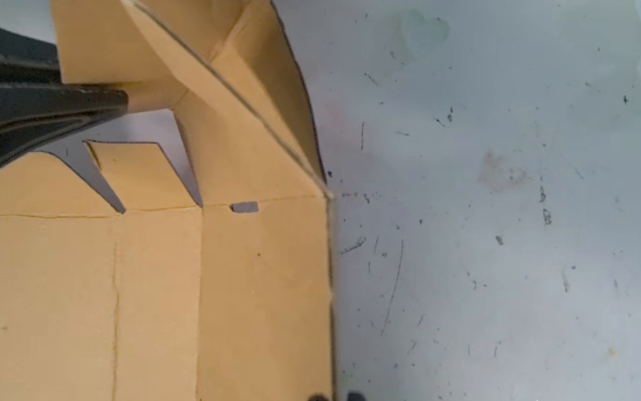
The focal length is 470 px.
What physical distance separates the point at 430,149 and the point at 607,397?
0.528ft

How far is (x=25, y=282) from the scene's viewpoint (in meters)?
0.280

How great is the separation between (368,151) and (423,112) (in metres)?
0.044

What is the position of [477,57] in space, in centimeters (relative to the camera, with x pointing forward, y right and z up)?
(31.3, 10.7, 9.1)

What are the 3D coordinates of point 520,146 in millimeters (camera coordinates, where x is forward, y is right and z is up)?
(301, 128, 33)

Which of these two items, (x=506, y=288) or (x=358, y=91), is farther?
(x=358, y=91)

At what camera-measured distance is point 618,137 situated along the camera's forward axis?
30.0 centimetres

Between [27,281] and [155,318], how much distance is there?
0.076 meters

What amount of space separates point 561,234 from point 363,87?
148 millimetres

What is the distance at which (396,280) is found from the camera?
0.287 meters

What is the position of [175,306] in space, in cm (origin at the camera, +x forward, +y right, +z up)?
(27.9, -8.2, -5.5)

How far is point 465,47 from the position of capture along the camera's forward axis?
314 millimetres

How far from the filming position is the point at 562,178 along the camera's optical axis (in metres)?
0.296

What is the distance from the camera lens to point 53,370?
275 mm

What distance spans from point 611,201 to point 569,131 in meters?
0.047

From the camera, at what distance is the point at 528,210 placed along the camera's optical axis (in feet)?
0.961

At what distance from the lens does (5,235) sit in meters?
0.282

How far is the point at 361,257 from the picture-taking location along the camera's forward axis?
11.45 inches

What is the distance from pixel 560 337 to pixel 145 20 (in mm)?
269
